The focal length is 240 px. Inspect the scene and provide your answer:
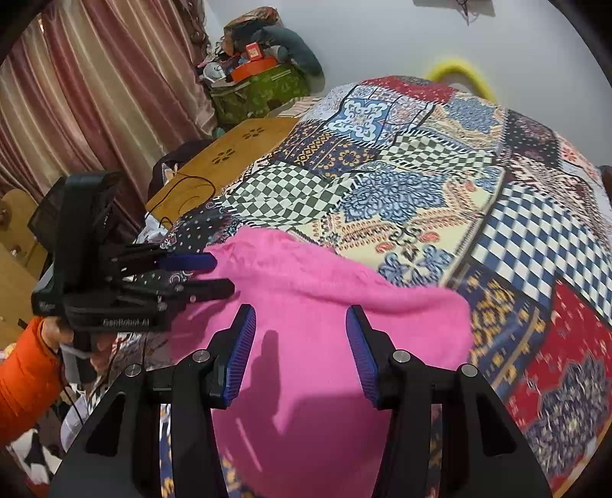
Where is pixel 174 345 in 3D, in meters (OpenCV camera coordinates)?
(-0.115, 0.085, 0.186)

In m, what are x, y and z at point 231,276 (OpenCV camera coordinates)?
(-0.061, 0.020, 0.207)

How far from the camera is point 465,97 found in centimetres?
36.2

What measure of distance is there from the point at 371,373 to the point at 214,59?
1975 millimetres

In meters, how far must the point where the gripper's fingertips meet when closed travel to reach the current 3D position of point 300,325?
0.017

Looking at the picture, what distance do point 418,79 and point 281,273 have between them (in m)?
0.673

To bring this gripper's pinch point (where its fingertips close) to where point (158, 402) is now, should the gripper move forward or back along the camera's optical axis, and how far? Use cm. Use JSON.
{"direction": "back", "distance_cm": 6.9}

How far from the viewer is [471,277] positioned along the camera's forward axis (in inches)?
5.44

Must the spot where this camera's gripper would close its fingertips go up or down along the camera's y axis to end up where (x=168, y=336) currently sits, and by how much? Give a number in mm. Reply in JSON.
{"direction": "down", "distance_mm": 50}

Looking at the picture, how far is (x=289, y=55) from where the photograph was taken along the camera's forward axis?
1.070 metres

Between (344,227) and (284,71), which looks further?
(284,71)

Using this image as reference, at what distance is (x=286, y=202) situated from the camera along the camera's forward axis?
35.1cm

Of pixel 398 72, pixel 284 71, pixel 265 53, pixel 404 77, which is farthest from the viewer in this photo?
pixel 284 71

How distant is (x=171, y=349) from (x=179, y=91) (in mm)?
1751

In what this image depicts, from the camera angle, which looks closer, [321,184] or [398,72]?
[321,184]

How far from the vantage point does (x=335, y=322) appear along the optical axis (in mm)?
138

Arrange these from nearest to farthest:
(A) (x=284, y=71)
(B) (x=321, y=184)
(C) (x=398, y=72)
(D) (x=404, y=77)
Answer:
(B) (x=321, y=184), (D) (x=404, y=77), (C) (x=398, y=72), (A) (x=284, y=71)

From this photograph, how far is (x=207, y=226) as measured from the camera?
346 millimetres

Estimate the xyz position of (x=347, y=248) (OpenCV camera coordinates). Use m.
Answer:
(0.044, -0.006, 0.209)

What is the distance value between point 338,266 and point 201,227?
26.3 cm

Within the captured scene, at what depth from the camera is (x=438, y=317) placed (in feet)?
0.395

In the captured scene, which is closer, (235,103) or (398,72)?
(398,72)

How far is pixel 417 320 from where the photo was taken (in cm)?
12.4

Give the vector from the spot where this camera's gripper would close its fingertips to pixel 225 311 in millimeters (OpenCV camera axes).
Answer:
(-60, 10, 53)

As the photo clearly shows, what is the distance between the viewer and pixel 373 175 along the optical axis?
0.922 ft

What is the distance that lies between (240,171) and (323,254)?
0.430m

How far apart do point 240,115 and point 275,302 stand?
1.571 meters
